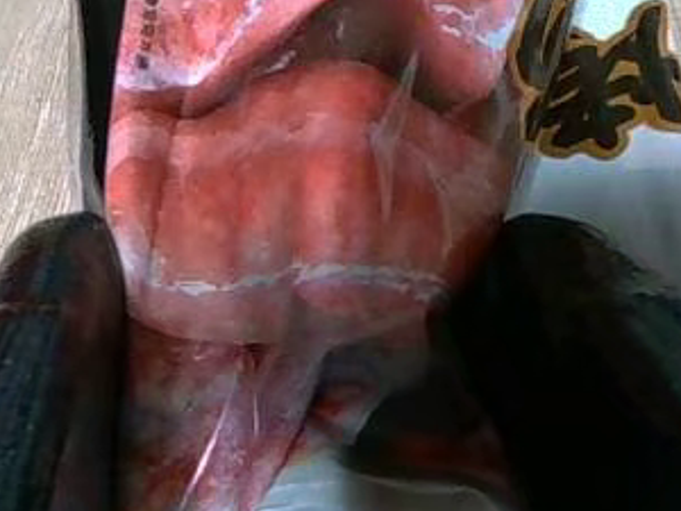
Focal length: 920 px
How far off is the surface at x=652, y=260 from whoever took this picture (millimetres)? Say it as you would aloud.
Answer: one hundred two millimetres
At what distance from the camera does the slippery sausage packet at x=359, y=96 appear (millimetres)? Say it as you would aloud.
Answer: eighty-four millimetres
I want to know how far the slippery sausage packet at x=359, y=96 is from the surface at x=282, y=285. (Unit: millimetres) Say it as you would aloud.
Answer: nineteen millimetres
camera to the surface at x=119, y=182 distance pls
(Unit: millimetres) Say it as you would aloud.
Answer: ninety-one millimetres
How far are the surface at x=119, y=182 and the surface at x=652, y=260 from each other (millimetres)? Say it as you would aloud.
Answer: fifty-seven millimetres
